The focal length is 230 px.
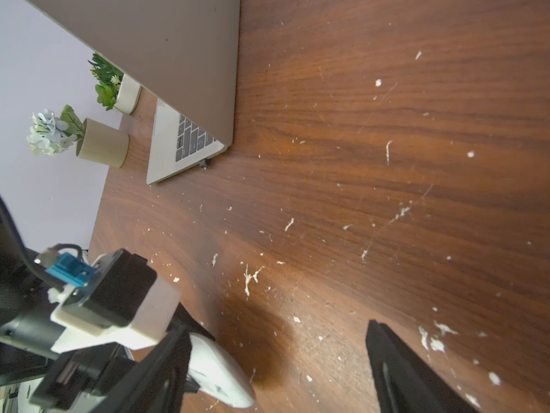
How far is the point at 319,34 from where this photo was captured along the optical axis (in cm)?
21.4

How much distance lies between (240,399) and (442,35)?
10.67 inches

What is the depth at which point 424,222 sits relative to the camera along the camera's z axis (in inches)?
5.47

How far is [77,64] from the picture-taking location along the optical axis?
22.39 inches

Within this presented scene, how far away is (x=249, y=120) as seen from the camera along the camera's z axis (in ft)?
0.851

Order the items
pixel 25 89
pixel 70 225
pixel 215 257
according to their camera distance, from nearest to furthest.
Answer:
1. pixel 215 257
2. pixel 25 89
3. pixel 70 225

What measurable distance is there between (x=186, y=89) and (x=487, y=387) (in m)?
0.273

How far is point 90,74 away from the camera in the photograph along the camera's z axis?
58.9 cm

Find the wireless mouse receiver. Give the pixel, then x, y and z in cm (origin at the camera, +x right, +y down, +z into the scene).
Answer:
[204, 163], at (-8.9, -5.1, 29.2)

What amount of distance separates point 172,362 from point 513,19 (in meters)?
0.226

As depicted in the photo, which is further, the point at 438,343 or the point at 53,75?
the point at 53,75

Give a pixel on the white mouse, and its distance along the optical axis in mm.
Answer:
(219, 372), 168 mm

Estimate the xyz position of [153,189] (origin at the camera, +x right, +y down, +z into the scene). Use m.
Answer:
(-0.212, -0.028, 0.399)

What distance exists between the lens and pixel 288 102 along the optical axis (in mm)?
225

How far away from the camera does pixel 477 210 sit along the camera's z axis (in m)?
0.125

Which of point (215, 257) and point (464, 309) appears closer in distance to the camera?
point (464, 309)

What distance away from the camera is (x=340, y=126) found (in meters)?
0.184

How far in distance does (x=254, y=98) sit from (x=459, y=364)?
26.2 centimetres

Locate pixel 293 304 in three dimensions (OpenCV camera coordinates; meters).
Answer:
(0.015, 0.074, 0.186)
